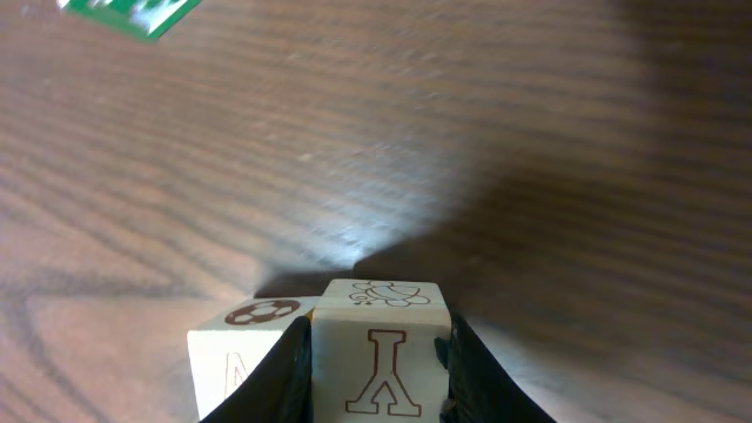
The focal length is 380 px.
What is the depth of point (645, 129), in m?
0.09
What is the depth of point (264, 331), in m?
0.11
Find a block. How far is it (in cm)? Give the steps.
Position in the image: (382, 319)
Endpoints: (313, 351), (435, 351)
Size in pixels = 435 - 313 = 122 px
True size ≈ 2.7 cm
Distance from the camera = focal length * true size / size in pixels = 380 * 2.7 / 122 = 8.4 cm
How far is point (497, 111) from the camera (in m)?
0.10
